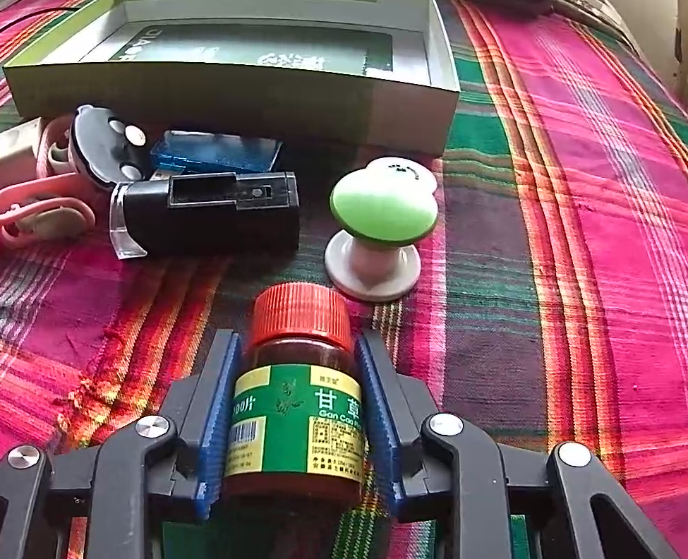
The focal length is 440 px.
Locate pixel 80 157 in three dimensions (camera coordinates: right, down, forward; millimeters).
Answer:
(-100, -45, 138)

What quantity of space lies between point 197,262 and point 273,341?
6.0 cm

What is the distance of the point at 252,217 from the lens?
0.463ft

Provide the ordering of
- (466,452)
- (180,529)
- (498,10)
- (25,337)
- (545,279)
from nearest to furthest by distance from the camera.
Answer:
(466,452), (180,529), (25,337), (545,279), (498,10)

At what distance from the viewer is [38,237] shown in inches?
5.60

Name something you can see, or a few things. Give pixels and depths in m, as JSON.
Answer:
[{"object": "open green box", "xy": [240, 44], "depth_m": 0.249}, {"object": "blue case", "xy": [219, 153], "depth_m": 0.163}, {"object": "brown medicine bottle", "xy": [300, 418], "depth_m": 0.088}]

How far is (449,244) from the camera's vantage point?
0.538 feet

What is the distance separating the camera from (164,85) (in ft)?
0.572

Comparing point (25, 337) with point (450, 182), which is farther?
point (450, 182)

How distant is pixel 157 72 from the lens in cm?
16.9

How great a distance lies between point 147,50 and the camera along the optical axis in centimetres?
24.3

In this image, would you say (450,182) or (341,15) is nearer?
(450,182)

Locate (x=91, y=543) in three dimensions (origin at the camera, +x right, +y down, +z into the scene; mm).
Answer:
(-35, 40, 47)

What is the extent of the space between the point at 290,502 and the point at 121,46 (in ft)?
0.994

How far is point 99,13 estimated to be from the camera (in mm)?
238

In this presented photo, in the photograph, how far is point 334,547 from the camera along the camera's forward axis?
0.099 m

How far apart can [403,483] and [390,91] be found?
152mm
